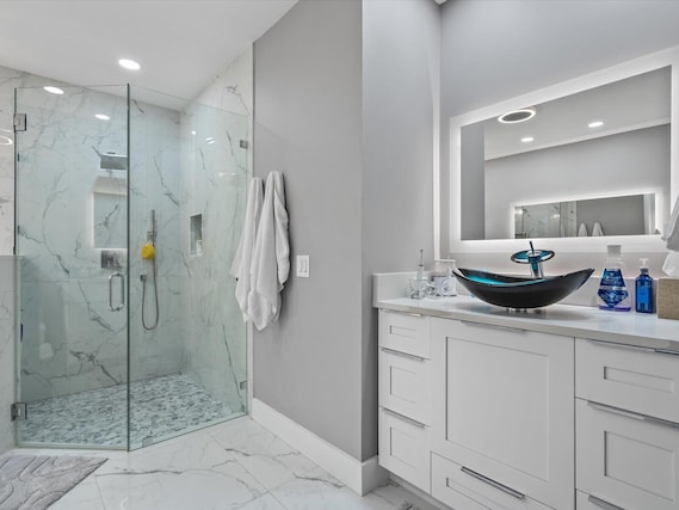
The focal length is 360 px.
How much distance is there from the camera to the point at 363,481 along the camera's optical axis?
1686 mm

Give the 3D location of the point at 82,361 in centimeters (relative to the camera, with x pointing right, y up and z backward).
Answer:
(-190, -79, -270)

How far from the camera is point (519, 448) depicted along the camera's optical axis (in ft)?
4.02

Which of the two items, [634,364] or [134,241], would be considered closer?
[634,364]

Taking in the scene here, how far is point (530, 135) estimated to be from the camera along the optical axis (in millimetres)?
1829

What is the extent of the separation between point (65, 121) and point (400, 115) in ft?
7.89

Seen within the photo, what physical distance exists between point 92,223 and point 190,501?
2.02m

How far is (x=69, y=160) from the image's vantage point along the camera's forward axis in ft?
8.67

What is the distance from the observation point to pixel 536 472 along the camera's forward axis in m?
1.18

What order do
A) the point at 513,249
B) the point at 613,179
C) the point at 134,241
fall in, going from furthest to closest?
the point at 134,241
the point at 513,249
the point at 613,179

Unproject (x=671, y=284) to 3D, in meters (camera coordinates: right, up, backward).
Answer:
(1.16, -0.10, -1.21)

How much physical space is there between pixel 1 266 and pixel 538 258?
117 inches

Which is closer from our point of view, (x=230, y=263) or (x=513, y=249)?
(x=513, y=249)

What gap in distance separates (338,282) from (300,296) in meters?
0.37

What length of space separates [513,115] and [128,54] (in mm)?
2785

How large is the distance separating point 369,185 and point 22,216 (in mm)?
2362

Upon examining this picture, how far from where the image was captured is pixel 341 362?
1.83 m

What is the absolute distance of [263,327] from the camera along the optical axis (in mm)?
2230

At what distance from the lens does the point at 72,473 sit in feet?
6.13

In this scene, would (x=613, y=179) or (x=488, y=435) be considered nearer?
(x=488, y=435)

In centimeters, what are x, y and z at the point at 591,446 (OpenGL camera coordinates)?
(77, -58, -107)

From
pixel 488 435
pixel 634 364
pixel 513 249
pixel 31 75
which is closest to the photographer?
pixel 634 364

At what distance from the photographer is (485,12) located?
198 centimetres
